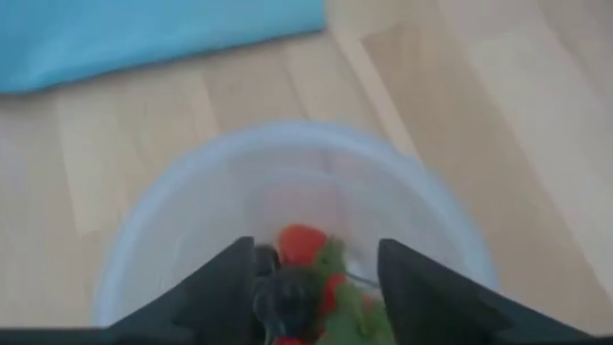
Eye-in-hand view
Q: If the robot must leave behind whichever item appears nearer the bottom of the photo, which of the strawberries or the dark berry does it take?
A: the strawberries
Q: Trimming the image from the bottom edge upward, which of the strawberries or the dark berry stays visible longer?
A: the strawberries
